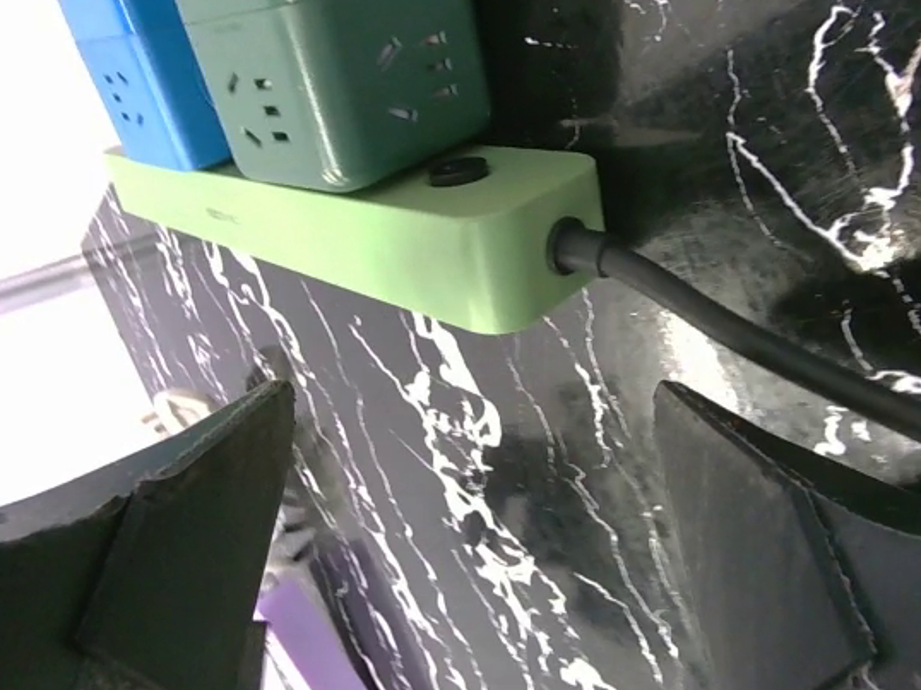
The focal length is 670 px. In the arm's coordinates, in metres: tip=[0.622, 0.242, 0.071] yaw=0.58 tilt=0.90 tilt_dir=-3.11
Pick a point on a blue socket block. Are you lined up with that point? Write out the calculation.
Blue socket block: at (124, 21)
Spot straight below the gripper: (621, 322)
Offset right in the image: about -0.134 m
Offset up in the image: about 0.076 m
Image right, in the arm's axes = (cos(yaw), sin(yaw)) = (cos(0.58), sin(0.58)) = (0.836, 0.548)
Image up, in the arm's axes = (-sin(yaw), cos(yaw)) = (-0.548, 0.836)
Move = offset right * image right + offset up * image up = -0.134 * (0.836, 0.548) + 0.076 * (-0.548, 0.836) = (-0.154, -0.010) m
Target = tip + move = (0.622, 0.242) + (-0.154, -0.010) = (0.468, 0.232) m
Distance to move = sqrt((-0.154)^2 + (-0.010)^2) = 0.154 m
Lined up (within 0.02 m)? 0.154 >= 0.02, so no
